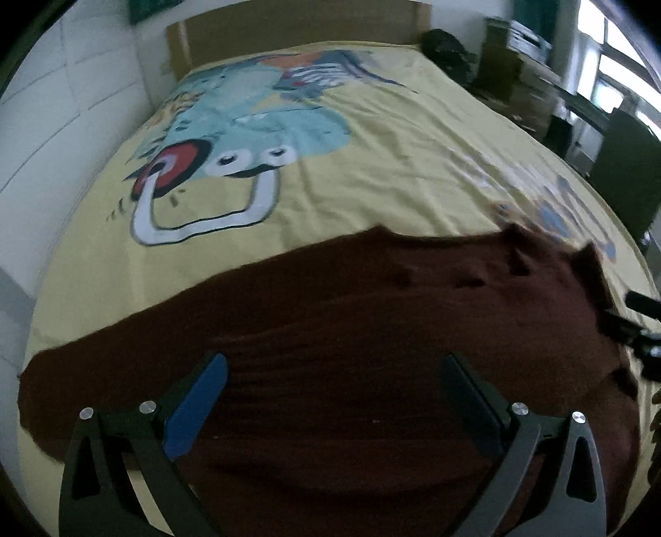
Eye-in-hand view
(1) Straight-line distance, the dark brown knitted sweater seen at <372, 313> to the yellow printed bedspread seen at <372, 136>? Tell me briefly.
Solution: Around 35.5cm, point to point.
(2) Say whether the yellow printed bedspread seen at <372, 136> is located less than 100cm from the camera that shot this. True or false?
Solution: True
(3) How far does the dark brown knitted sweater seen at <372, 313> lie from the point of view of this shot? Tell me briefly.
Solution: Somewhere near 20.5cm.
(4) Distance of the spot at pixel <315, 61> from the lens? Tell me briefly.
Solution: Looks like 83.9cm.
(5) Answer this for the image: the spot at pixel <254, 254> closer to the camera than the spot at pixel <530, 389>? True or false?
Solution: False
